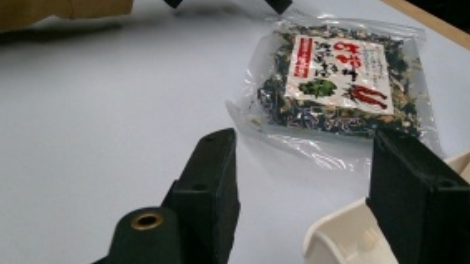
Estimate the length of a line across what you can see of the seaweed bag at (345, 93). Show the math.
Actual size ≈ 17.9 cm
Opposite edges: (243, 93), (427, 93)
Size in the image = 427 - 243 = 184 px
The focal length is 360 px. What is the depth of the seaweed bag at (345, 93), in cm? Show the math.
Depth = focal length * actual size / size in the image = 360 * 17.9 / 184 = 35.0 cm
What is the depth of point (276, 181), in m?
0.279
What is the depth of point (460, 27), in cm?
183.4
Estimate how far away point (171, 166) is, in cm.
28.3
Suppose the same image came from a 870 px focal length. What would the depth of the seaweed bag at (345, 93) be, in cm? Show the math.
Depth = focal length * actual size / size in the image = 870 * 17.9 / 184 = 84.6 cm
